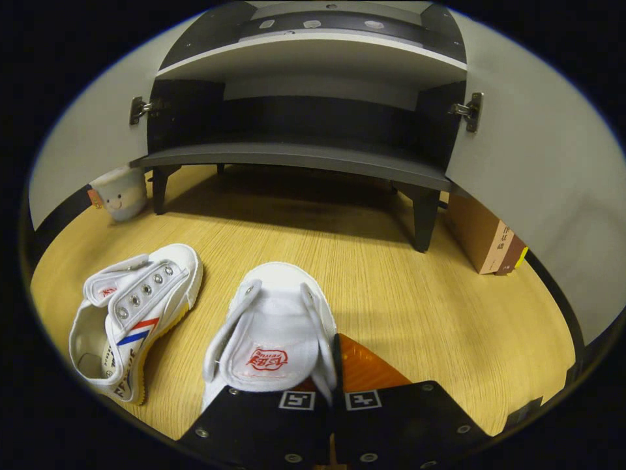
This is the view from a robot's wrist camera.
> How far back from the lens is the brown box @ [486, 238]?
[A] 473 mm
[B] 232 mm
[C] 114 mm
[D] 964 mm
B
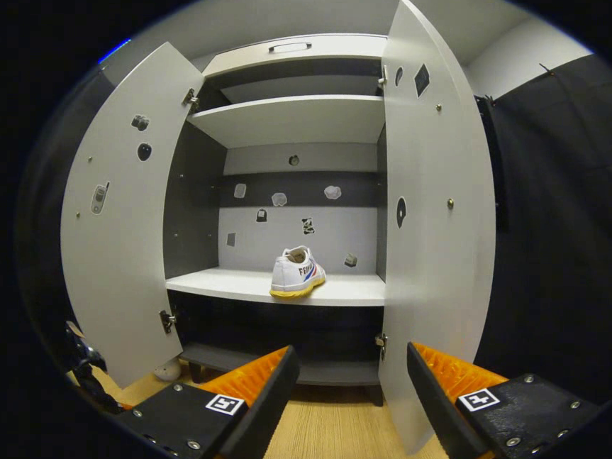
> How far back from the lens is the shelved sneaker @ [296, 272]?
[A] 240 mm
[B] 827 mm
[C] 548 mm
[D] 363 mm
D
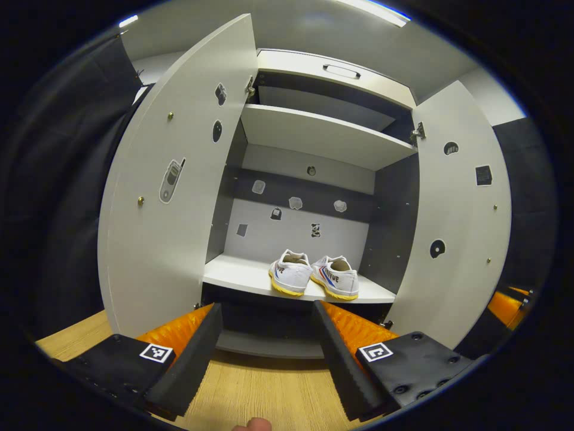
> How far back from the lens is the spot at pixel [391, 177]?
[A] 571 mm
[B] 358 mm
A
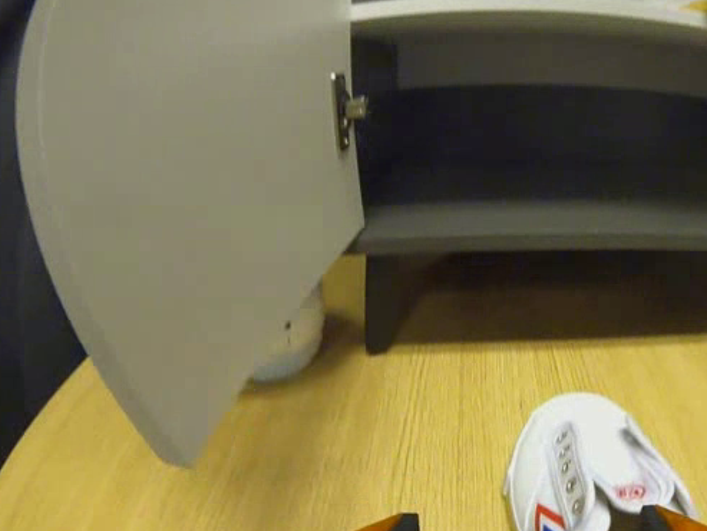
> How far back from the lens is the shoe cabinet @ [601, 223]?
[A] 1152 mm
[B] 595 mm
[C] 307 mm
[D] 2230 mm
C
